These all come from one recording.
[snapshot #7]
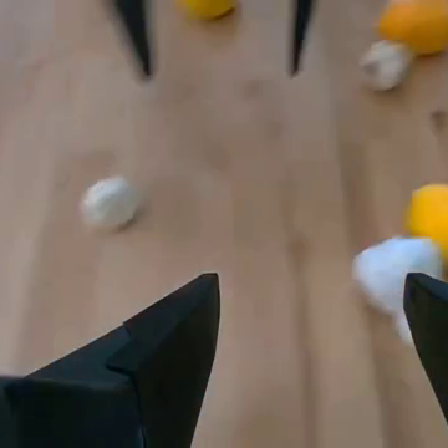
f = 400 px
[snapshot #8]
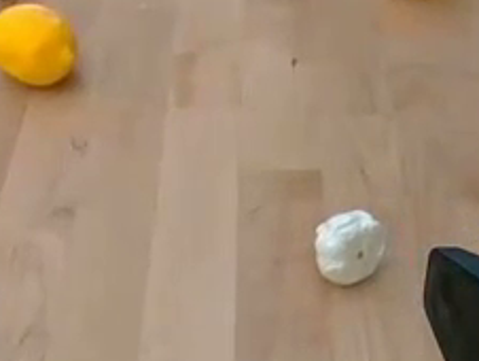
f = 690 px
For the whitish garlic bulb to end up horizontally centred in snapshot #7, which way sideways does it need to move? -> left
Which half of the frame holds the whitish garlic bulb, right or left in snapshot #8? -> right
